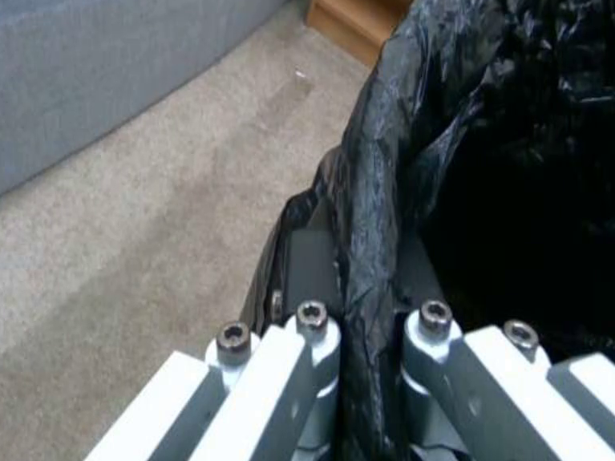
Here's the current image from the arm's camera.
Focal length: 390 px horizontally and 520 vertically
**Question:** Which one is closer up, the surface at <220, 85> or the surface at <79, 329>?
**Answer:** the surface at <79, 329>

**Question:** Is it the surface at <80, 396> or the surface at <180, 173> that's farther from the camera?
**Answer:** the surface at <180, 173>

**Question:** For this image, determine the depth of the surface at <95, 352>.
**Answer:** 43.4 cm

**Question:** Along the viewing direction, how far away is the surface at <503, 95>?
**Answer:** 16.0 cm

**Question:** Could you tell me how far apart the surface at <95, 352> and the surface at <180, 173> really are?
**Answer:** 24.5 cm

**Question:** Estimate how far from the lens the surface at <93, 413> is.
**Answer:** 40.3 cm

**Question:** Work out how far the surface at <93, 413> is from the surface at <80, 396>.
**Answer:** 2.0 cm

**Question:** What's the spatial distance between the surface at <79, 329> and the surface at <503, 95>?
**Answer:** 45.6 cm

